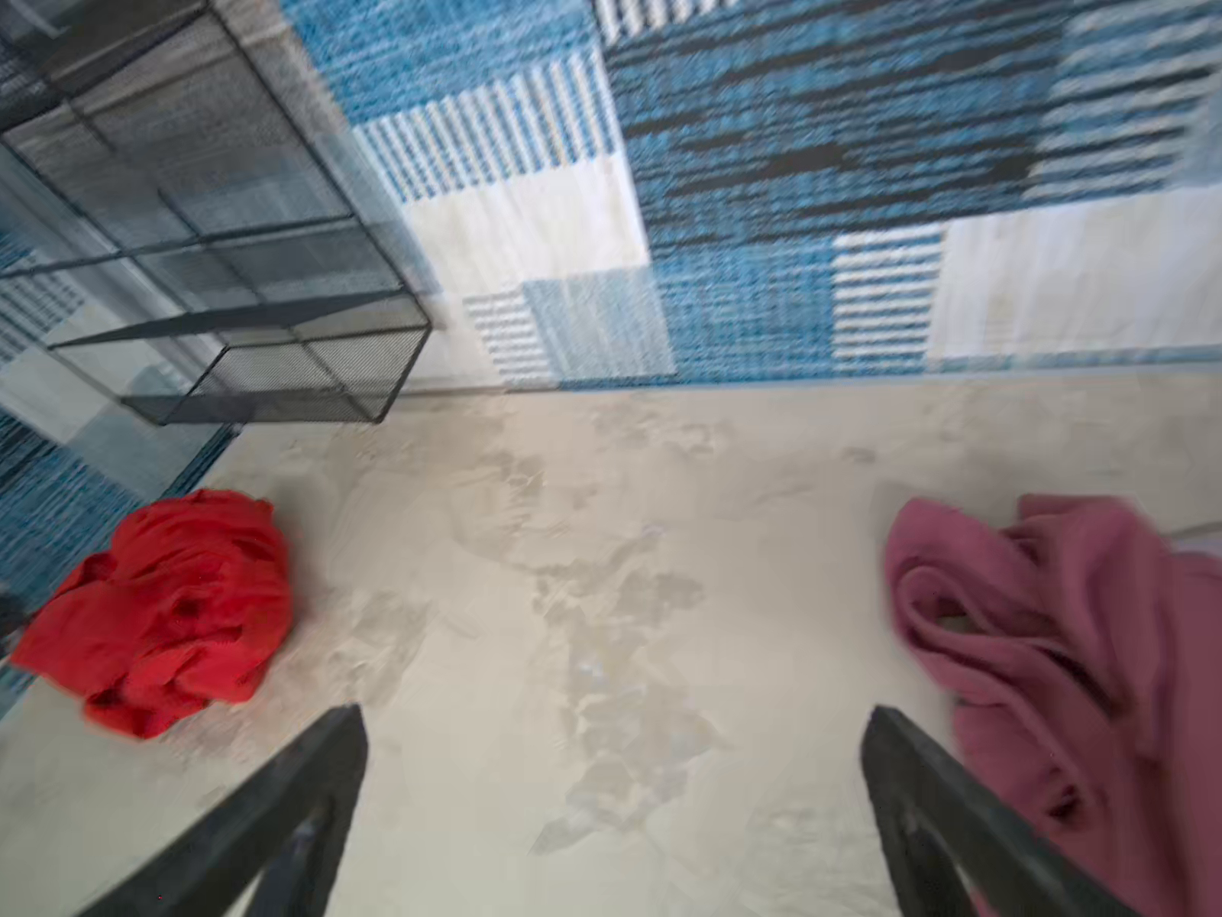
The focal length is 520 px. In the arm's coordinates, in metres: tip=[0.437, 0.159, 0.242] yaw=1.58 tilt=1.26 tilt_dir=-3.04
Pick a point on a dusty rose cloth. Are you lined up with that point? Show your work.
Dusty rose cloth: pixel (1119, 675)
Where the gripper would land if lowered straight down: (738, 901)
Error right in the image ~ 0.157 m
Error up in the image ~ 0.047 m
Image right, in the arm's axes = (cos(yaw), sin(yaw)) = (cos(1.58), sin(1.58)) = (-0.009, 1.000)
Image up, in the arm's axes = (-sin(yaw), cos(yaw)) = (-1.000, -0.009)
Move = error right * image right + error up * image up = 0.157 * (-0.009, 1.000) + 0.047 * (-1.000, -0.009) = (-0.048, 0.157) m
New position = tip + move = (0.437, 0.159) + (-0.048, 0.157) = (0.389, 0.316) m
Length of the move = sqrt((-0.048)**2 + 0.157**2) = 0.164 m
Lined up (within 0.02 m)? 0.164 >= 0.02, so no
